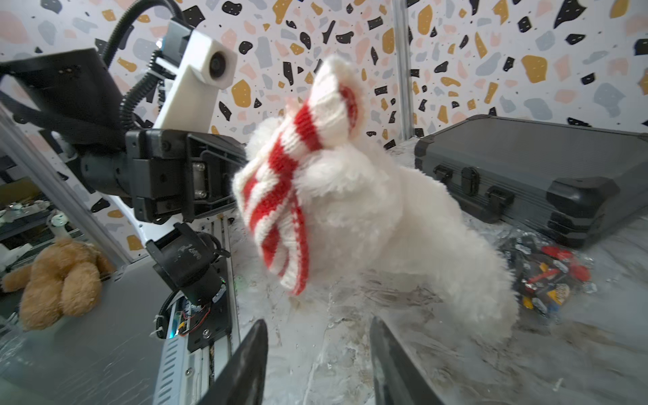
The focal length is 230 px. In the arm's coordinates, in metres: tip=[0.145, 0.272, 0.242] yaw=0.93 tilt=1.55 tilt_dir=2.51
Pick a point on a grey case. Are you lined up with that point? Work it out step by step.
Grey case: pixel (559, 179)
Spot straight below the gripper: below the picture
Offset right in the picture ≈ 0.320 m
Offset up in the picture ≈ 0.232 m
Picture right, in the arm's axes = (cos(yaw), sin(yaw)) = (cos(0.93), sin(0.93)) = (0.598, 0.802)
Picture up, in the arm's axes = (-sin(yaw), cos(yaw)) = (-0.802, 0.598)
Move = offset right × picture right + offset up × picture up = 0.320 × (0.598, 0.802) + 0.232 × (-0.802, 0.598) = (0.005, 0.395) m
Target = tip + move = (0.145, 0.272) + (0.005, 0.395) = (0.150, 0.667) m
Length of the move = √(0.005² + 0.395²) = 0.395 m
Lined up (within 0.02 m)? 0.395 ≥ 0.02, so no
